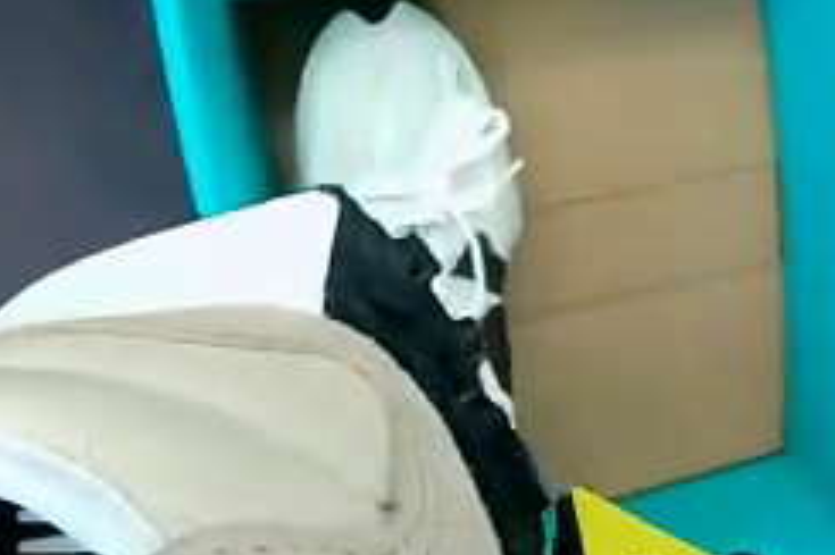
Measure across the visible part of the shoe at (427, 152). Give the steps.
Real span ≈ 13.3 cm
Edge pixels: (312, 48), (519, 235)
Span in the image = √((519 - 312)² + (235 - 48)²) = 279 px
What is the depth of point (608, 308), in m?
0.42
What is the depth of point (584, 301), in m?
0.42
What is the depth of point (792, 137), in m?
0.39
